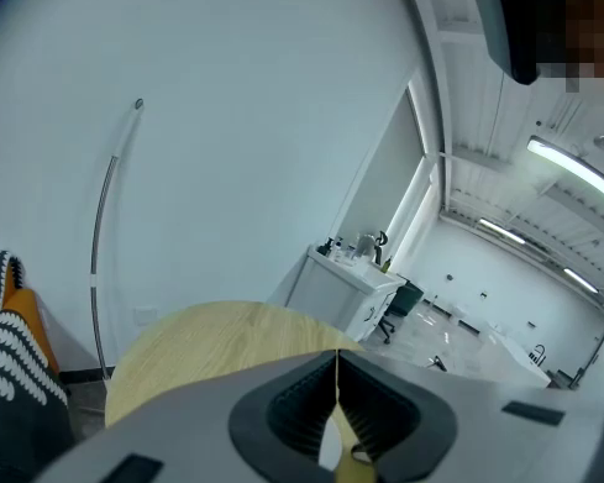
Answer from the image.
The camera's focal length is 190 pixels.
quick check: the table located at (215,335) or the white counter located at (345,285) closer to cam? the table
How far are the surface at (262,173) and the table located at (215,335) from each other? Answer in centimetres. 65.0cm
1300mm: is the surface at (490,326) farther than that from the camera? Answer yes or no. yes
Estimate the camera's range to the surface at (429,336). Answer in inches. 95.0in
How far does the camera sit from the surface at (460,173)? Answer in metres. 2.685m
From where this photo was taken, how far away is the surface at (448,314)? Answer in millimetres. 3650mm
